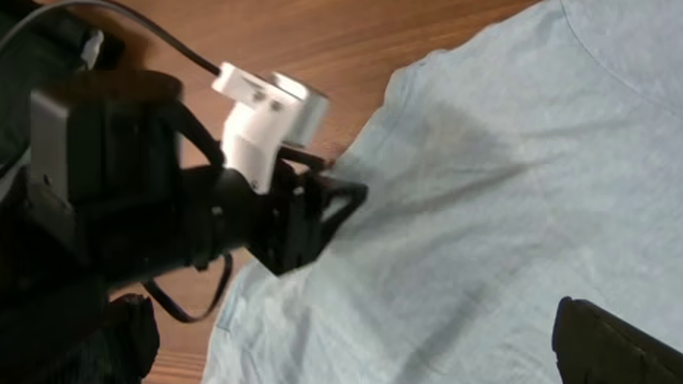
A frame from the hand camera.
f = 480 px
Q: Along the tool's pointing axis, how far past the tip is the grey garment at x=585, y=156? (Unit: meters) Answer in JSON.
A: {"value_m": 0.235}
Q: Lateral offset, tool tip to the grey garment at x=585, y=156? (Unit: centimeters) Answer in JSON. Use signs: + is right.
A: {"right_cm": 16.4}
